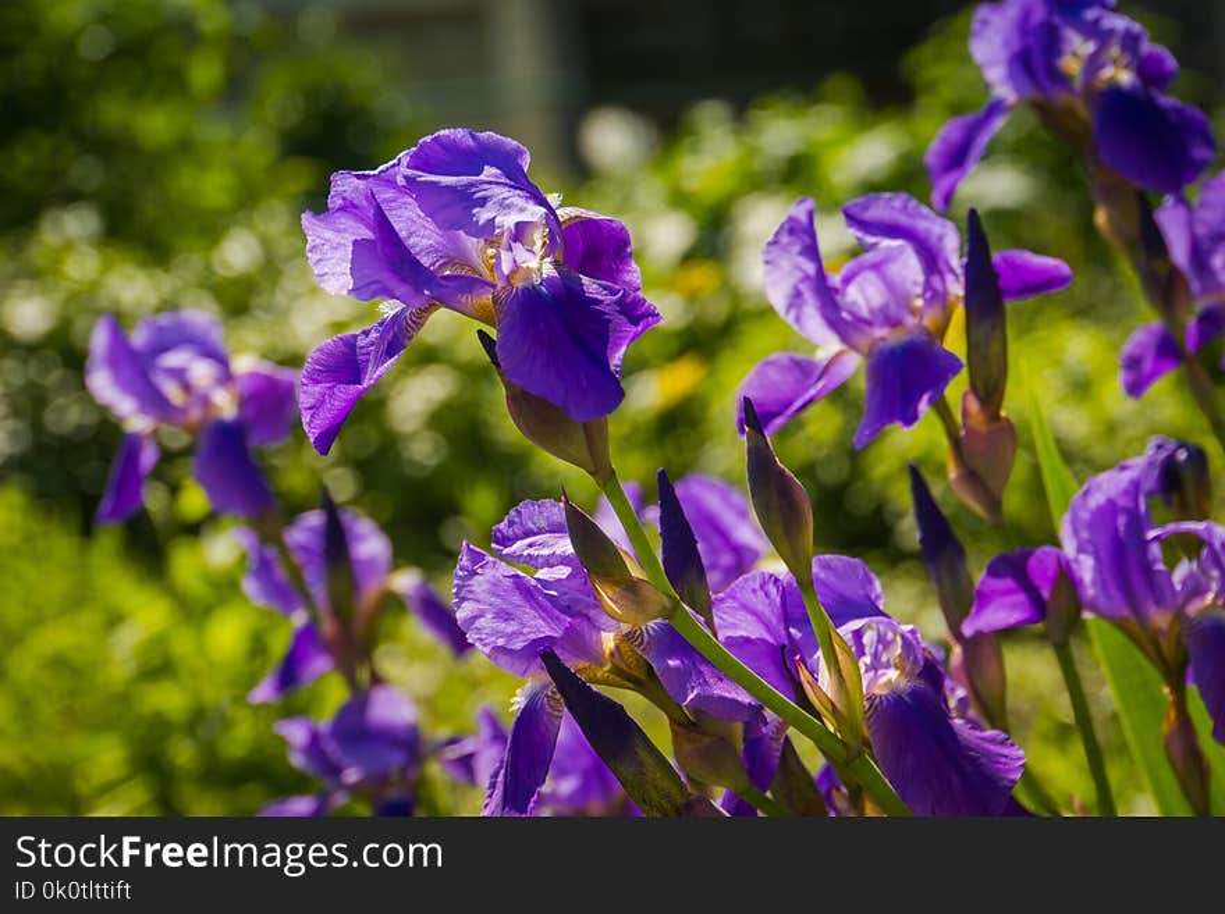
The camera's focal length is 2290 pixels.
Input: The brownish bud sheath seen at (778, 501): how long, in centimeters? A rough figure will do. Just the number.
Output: 5
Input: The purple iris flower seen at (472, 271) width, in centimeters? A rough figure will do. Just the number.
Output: 9
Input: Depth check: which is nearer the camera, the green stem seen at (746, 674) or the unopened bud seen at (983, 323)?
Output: green stem
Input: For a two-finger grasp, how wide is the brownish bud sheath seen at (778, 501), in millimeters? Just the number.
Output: 15
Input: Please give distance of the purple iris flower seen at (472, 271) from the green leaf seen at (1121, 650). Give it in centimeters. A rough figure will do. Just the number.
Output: 27
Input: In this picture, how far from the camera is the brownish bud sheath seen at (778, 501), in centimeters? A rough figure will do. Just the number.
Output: 61
